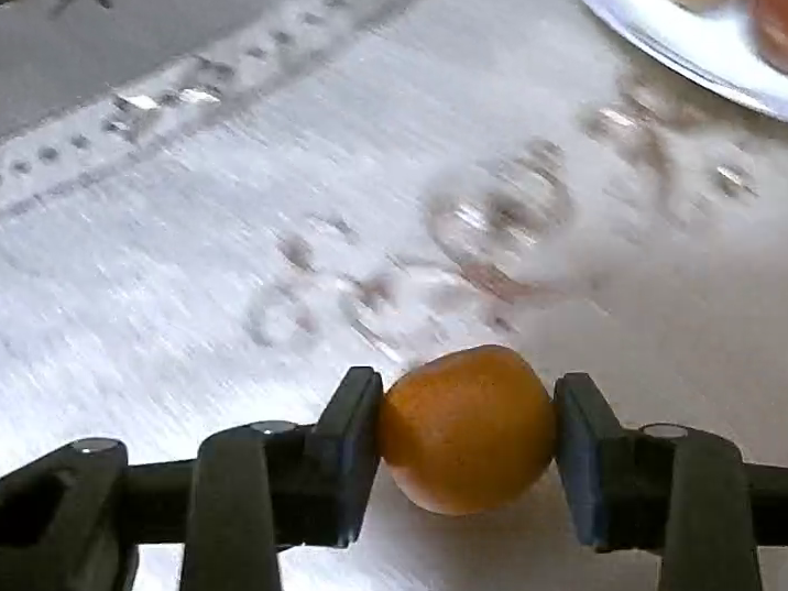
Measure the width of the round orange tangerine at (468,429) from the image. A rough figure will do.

3 centimetres

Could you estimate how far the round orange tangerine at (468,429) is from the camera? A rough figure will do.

13 centimetres

